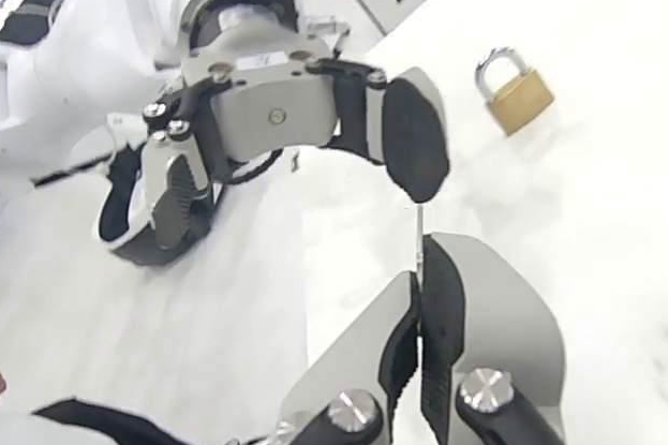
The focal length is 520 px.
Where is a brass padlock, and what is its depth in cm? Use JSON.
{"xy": [522, 100], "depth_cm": 37.5}
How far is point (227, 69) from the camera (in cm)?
24.3
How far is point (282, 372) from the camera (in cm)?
153.5
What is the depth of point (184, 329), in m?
2.027
